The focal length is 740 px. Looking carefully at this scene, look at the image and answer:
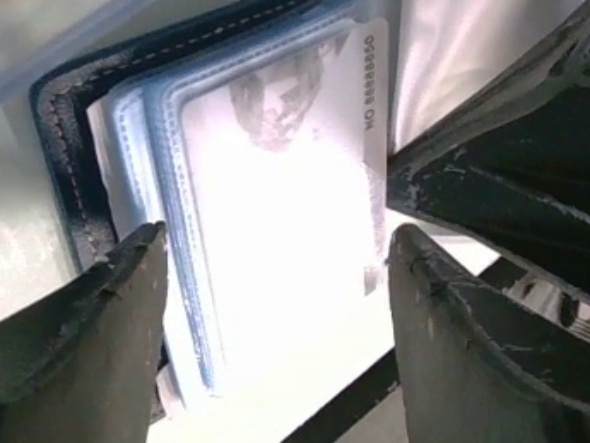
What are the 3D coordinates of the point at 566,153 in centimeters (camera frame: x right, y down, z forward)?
(5.9, -1.5, 16.0)

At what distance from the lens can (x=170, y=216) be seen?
0.15 metres

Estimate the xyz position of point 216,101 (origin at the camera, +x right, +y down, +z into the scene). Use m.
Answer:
(-0.016, -0.024, 0.145)

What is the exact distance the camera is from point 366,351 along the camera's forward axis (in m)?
0.26

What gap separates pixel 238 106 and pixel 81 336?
7.2 centimetres

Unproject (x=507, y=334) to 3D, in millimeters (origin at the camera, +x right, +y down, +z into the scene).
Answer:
(26, 13, 91)

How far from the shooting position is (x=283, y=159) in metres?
0.17

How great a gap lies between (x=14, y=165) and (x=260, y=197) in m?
0.06

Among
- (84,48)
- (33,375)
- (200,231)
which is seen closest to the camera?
(33,375)

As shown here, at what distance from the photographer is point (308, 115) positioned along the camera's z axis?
6.49 inches

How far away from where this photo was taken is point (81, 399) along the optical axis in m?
0.09

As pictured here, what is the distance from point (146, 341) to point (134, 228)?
0.04 metres

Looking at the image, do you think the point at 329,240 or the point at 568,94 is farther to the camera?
the point at 329,240

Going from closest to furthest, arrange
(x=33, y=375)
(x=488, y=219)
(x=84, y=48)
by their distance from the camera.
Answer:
(x=33, y=375) < (x=84, y=48) < (x=488, y=219)

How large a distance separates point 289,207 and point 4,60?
0.08 m

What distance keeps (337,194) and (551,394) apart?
12.2cm

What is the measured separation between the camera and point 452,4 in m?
0.18

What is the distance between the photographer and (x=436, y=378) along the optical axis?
105 millimetres

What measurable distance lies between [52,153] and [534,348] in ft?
0.30

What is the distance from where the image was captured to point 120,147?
13.8 centimetres

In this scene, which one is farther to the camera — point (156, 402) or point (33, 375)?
point (156, 402)

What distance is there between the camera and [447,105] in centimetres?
20.3

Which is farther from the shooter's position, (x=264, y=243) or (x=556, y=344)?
(x=264, y=243)
